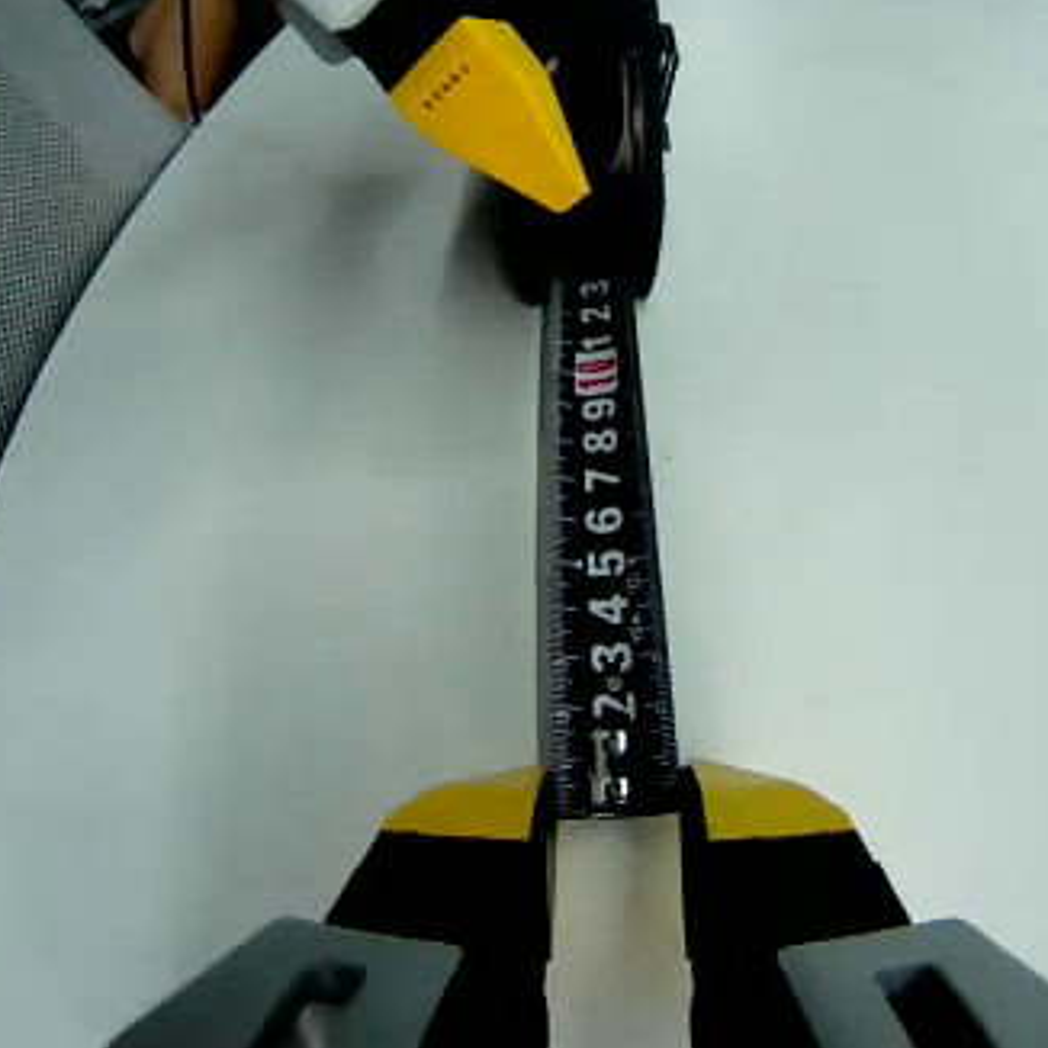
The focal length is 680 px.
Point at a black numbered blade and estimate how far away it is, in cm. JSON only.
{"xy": [612, 744], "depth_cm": 11.6}
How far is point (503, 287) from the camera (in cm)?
20.1
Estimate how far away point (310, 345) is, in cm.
19.5
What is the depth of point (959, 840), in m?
0.111
